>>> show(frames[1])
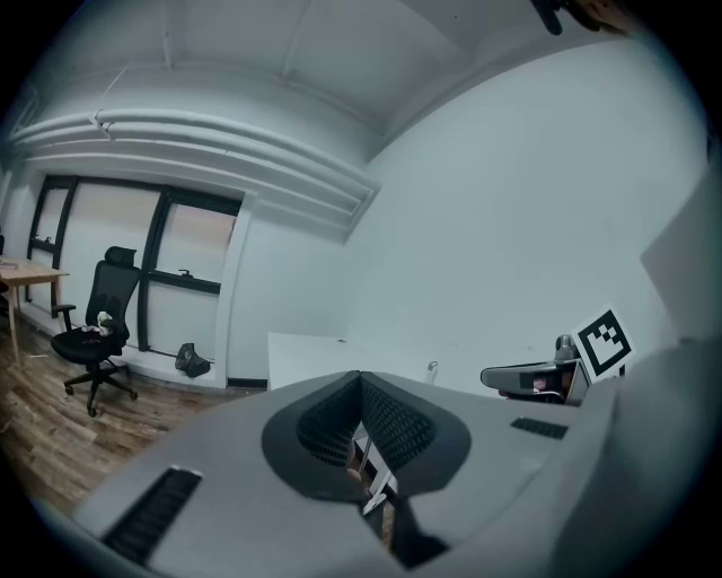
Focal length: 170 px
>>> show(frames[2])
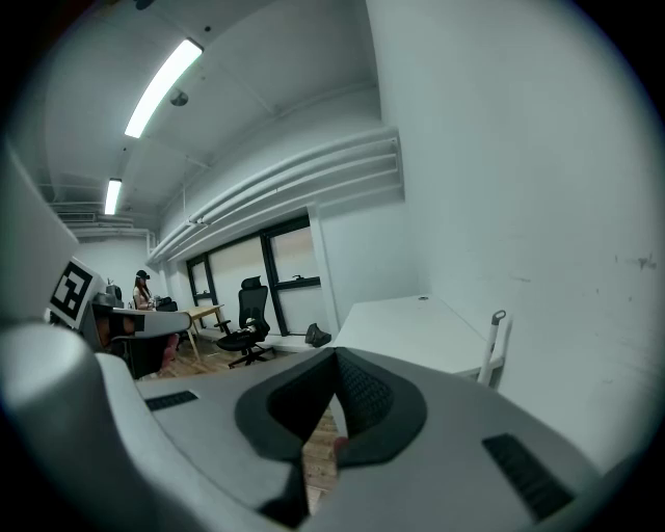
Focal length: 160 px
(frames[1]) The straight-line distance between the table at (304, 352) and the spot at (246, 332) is 90.0 cm.
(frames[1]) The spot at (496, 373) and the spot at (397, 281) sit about 83.5 cm from each other.
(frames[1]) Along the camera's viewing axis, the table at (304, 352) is 88.0 cm out.
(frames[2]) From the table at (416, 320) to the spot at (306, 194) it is 174.0 cm.
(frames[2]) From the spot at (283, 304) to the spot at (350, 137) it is 230.9 cm.
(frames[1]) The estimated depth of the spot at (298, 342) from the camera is 101.8 cm.
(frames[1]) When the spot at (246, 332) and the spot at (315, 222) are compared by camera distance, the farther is the spot at (315, 222).
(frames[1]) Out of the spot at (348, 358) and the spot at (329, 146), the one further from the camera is the spot at (329, 146).
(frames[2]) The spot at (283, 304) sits 239.5 cm from the camera.
